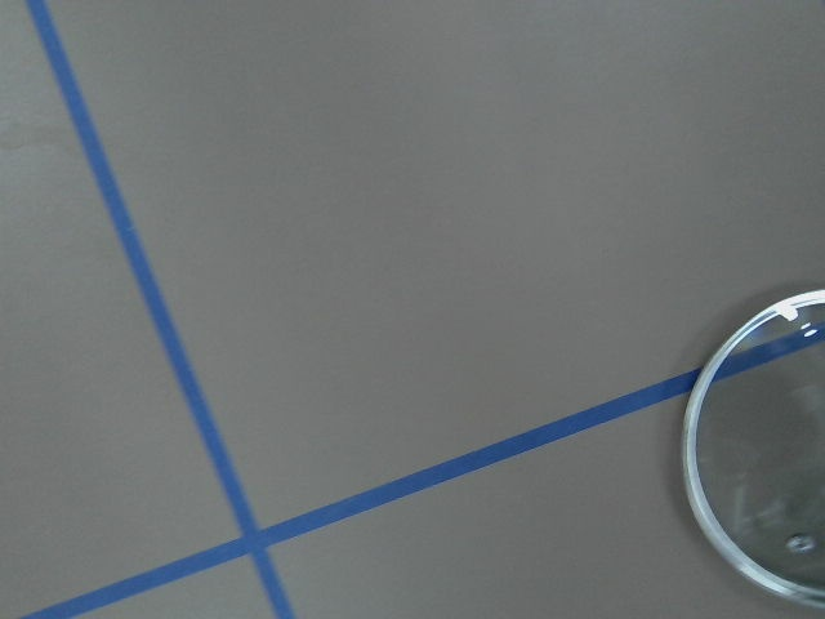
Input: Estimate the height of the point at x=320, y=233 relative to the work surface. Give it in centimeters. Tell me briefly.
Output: The point at x=320, y=233 is 0.0 centimetres above the work surface.
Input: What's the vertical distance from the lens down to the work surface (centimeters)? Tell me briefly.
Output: The camera is 33.0 centimetres above the work surface.
